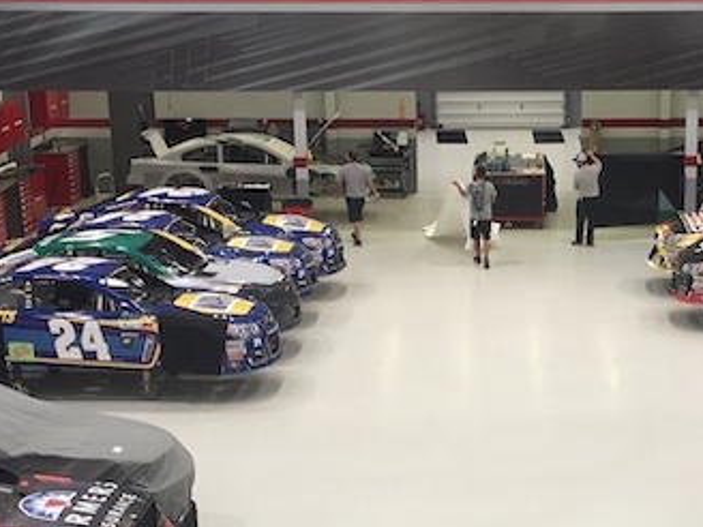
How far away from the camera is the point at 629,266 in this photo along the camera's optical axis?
1985 centimetres

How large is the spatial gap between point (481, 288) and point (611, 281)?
1.65 meters

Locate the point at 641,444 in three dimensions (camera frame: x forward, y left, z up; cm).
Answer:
(1274, -242, -151)

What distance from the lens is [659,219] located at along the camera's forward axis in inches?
888

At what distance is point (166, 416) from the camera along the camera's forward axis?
1412cm

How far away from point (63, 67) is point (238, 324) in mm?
8860

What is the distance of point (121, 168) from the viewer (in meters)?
26.1

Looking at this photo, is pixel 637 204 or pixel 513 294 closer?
pixel 513 294

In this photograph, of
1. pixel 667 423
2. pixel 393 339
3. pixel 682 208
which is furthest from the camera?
pixel 682 208

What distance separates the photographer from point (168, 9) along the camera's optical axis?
847 inches

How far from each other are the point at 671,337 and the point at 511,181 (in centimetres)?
667

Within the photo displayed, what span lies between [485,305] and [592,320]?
144cm

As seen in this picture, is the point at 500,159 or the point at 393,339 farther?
the point at 500,159

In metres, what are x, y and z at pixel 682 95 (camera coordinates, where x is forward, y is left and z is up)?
(27.22, -5.85, 2.98)

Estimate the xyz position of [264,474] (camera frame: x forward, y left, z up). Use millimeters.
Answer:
(12372, 681, -1678)

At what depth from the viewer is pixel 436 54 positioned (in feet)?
70.3

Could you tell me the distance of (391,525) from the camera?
11159mm

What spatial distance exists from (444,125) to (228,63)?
584 cm

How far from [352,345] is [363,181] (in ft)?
18.7

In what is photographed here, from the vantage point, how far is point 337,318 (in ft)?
57.8

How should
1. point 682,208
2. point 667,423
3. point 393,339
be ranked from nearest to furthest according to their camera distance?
point 667,423
point 393,339
point 682,208

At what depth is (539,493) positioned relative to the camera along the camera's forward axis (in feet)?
38.3
